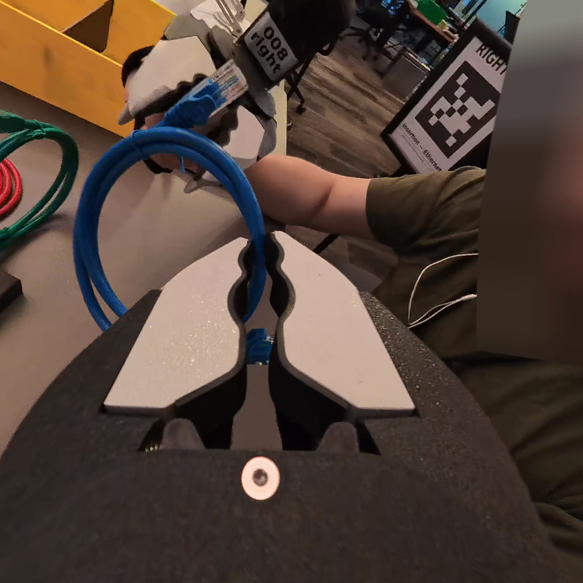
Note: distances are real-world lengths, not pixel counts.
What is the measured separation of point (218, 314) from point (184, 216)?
0.35 m

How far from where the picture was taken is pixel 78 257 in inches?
6.10

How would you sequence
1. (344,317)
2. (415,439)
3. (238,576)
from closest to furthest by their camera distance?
1. (238,576)
2. (415,439)
3. (344,317)

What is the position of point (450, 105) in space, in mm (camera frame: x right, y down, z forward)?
(373, -448, 732)

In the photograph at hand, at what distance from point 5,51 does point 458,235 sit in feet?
1.89

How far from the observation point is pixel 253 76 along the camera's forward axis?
0.22 meters

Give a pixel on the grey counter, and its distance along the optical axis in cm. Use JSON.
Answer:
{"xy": [13, 371], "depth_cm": 23.7}

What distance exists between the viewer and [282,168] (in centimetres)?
43.6

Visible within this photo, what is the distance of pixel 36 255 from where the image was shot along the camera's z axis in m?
0.28

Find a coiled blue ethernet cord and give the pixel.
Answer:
(101,210)

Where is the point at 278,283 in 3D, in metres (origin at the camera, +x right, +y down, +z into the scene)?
(-0.005, -0.003, 0.102)

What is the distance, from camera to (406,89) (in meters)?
3.76

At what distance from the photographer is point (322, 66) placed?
300.5 cm

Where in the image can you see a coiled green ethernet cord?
(25, 178)

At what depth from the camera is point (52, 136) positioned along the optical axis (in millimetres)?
221

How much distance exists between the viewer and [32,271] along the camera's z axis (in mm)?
271

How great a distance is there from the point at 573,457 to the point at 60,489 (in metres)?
0.37

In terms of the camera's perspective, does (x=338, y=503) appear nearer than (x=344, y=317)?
Yes

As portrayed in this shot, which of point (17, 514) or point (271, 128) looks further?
point (271, 128)

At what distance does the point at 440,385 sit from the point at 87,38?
574 mm
